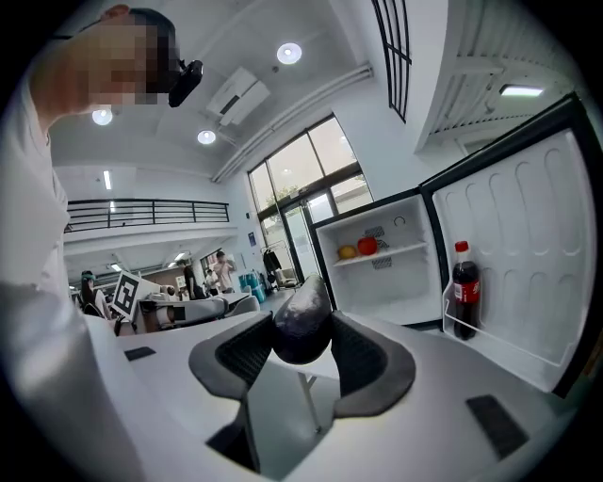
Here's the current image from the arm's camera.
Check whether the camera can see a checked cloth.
No.
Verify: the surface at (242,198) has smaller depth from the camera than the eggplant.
No.
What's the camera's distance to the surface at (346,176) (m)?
3.2
